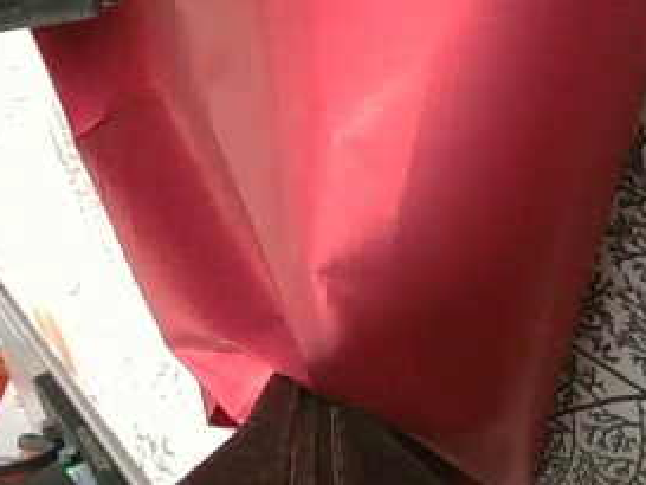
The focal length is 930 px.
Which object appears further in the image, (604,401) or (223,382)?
(223,382)

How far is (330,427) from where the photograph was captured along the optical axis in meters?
0.111

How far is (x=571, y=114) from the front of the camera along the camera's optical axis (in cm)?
8.0

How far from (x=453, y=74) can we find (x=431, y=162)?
0.033ft

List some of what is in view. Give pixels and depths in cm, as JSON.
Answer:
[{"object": "paper", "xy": [398, 50], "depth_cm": 8.8}]

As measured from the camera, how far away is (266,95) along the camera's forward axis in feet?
0.386

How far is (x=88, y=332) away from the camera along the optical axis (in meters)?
0.388

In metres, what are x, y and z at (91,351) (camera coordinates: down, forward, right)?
(0.047, 0.400, -0.099)

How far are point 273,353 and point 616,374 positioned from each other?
0.163 ft

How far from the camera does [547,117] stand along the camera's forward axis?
0.081m

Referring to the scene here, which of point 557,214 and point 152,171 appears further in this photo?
point 152,171

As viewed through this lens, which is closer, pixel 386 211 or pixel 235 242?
pixel 386 211

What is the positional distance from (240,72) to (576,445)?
0.066 metres

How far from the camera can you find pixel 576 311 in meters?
0.101

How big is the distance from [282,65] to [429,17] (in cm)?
3.1

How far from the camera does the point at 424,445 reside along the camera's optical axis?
11.4 cm

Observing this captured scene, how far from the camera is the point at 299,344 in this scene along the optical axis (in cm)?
11.9

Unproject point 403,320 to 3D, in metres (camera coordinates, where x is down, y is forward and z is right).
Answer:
(0.009, 0.104, 0.009)
